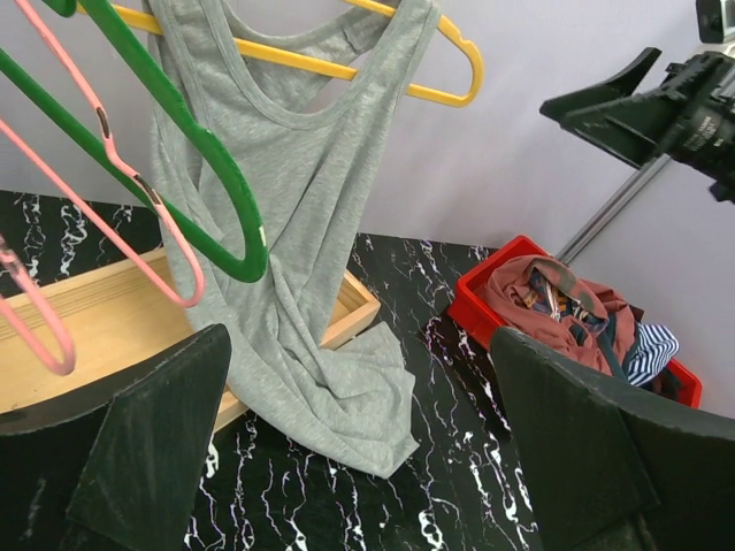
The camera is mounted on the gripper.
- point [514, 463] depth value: 25.3 inches
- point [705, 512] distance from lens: 2.4 inches
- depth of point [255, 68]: 16.3 inches
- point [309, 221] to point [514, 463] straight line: 17.9 inches
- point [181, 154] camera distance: 16.6 inches
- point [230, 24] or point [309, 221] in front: point [230, 24]
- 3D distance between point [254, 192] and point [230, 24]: 6.5 inches
